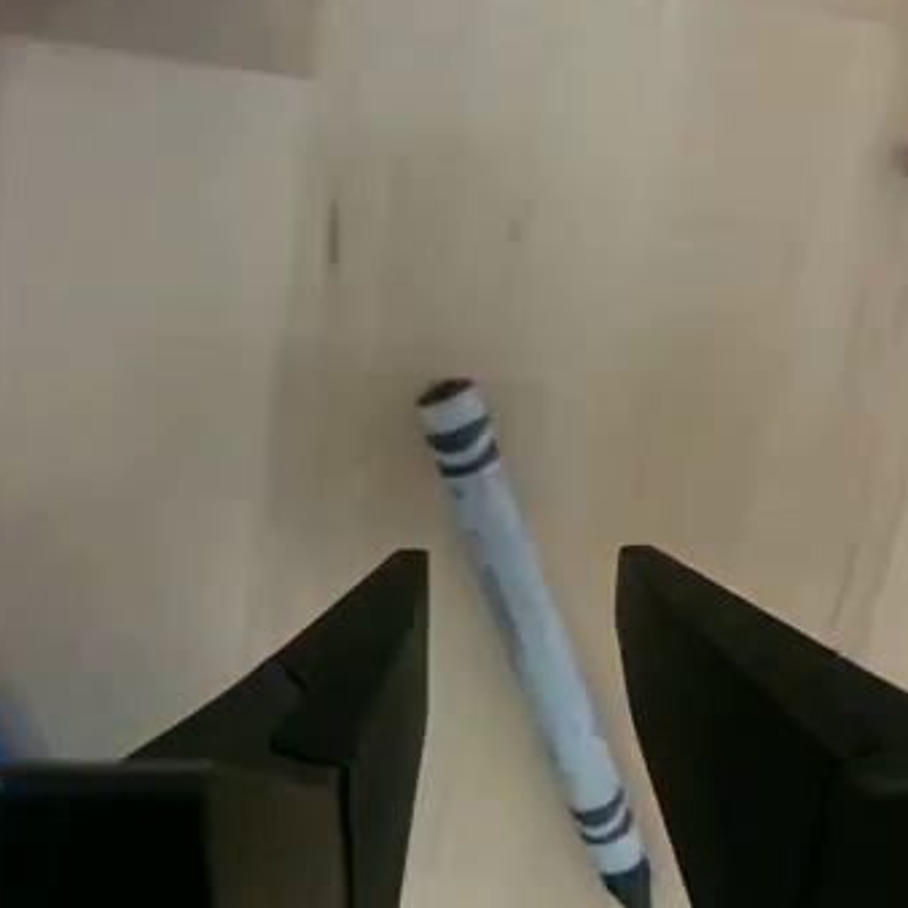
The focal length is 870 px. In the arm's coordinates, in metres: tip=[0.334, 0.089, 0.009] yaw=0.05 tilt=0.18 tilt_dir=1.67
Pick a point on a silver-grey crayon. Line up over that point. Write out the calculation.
Silver-grey crayon: at (527, 635)
Spot straight below the gripper: (528, 541)
Gap right in the picture ≈ 0.000 m
Gap up in the picture ≈ -0.015 m
Picture right, in the arm's axes = (cos(yaw), sin(yaw)) = (cos(0.05), sin(0.05)) = (0.999, 0.050)
Picture up, in the arm's axes = (-sin(yaw), cos(yaw)) = (-0.050, 0.999)
Move = gap right × picture right + gap up × picture up = 0.000 × (0.999, 0.050) + (-0.015) × (-0.050, 0.999) = (0.001, -0.015) m
Target = tip + move = (0.334, 0.089) + (0.001, -0.015) = (0.335, 0.074) m
Distance to move = √(0.001² + (-0.015)²) = 0.015 m
Lined up before moving (within 0.02 m)? 0.015 < 0.02, so yes
